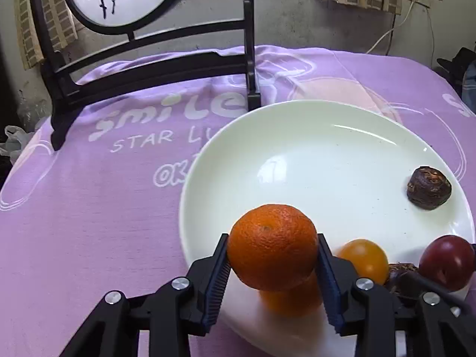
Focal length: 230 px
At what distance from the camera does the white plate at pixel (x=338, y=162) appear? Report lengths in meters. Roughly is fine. 0.22m.
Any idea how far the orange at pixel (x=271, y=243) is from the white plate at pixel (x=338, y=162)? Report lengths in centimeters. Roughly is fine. 15cm.
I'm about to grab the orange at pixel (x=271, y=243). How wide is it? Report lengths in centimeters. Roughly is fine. 4cm.
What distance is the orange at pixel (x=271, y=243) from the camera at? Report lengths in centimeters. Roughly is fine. 9cm.
